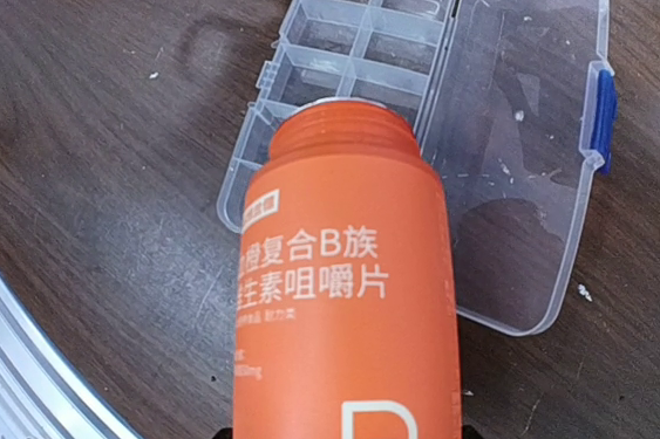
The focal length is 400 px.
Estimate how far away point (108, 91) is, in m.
0.177
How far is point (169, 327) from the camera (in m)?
0.167
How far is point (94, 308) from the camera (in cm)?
17.4
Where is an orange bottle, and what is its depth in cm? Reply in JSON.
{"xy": [348, 425], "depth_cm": 6.3}
